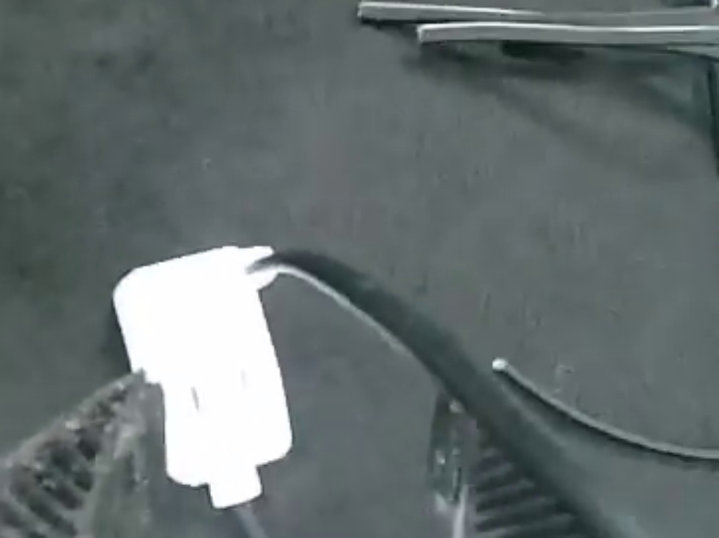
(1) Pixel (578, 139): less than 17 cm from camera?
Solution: no
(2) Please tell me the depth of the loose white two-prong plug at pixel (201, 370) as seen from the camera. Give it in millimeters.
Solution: 199
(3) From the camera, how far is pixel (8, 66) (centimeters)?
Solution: 21
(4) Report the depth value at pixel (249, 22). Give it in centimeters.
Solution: 24
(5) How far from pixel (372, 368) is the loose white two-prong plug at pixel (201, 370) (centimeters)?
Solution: 5
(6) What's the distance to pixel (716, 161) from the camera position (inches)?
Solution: 12
